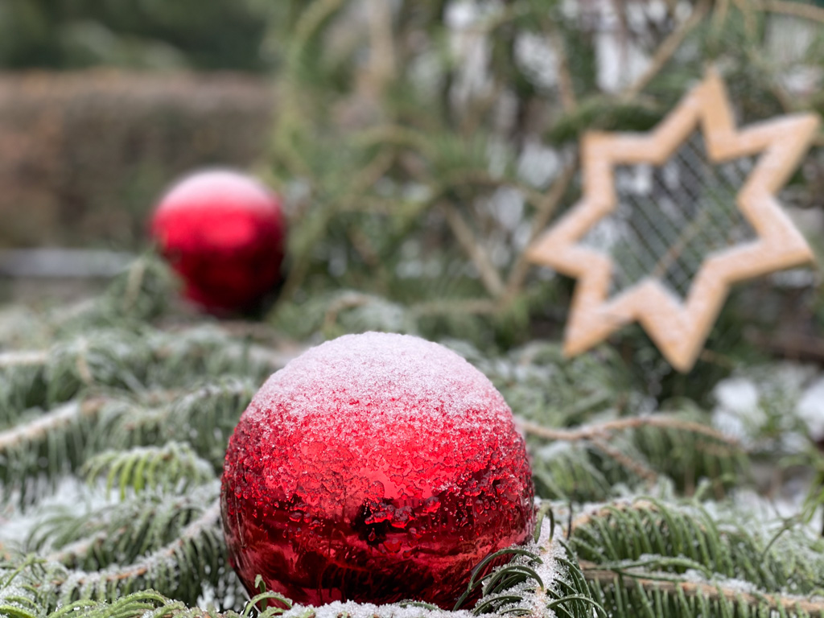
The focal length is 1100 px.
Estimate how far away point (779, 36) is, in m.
0.505
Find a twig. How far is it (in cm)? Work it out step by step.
Position in the image: (622, 426)
Edges: (517, 425), (739, 443)
Apparent size = √((739 - 517)² + (443 - 425)²) = 223 px
Physical size ≈ 8.0 cm
Distance = focal length × physical size / apparent size = 1100 × 8.0 / 223 = 39.5 cm
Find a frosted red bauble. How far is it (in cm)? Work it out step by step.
Position in the image: (375, 474)
Edges: (221, 506), (523, 444)
Apparent size = √((523 - 221)² + (506 - 444)²) = 308 px
Physical size ≈ 8.8 cm
Distance = focal length × physical size / apparent size = 1100 × 8.8 / 308 = 31.4 cm
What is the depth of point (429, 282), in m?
0.575
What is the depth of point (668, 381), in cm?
50.2
